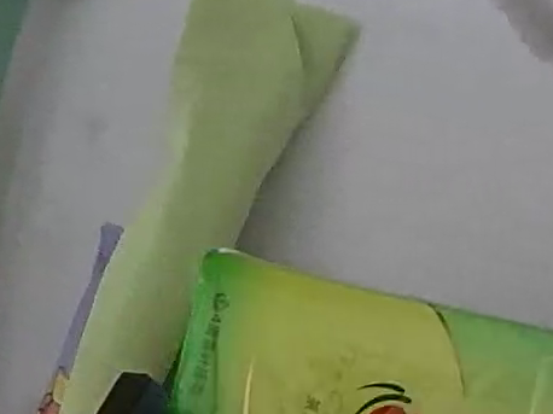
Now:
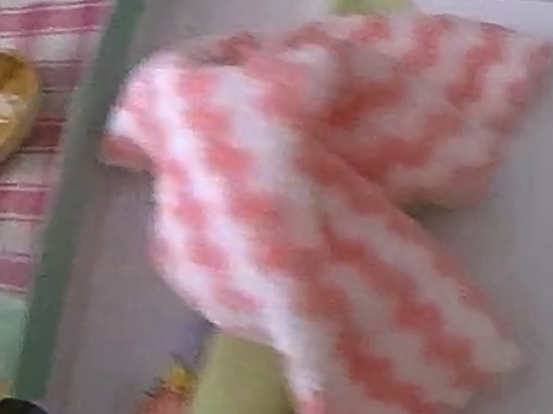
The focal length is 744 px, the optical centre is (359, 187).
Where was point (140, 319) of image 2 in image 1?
[34, 330]
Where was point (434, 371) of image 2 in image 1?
hidden
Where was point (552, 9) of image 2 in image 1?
out of view
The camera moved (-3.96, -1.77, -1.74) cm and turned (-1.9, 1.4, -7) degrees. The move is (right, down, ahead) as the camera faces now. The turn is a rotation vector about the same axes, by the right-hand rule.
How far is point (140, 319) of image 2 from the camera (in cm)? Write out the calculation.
In image 1: (34, 330)
Lens distortion: too large to triangulate
Estimated depth ≈ 22.5 cm
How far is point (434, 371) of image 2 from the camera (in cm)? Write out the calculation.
In image 1: hidden, so can't triangulate
Estimated depth ≈ 17.9 cm
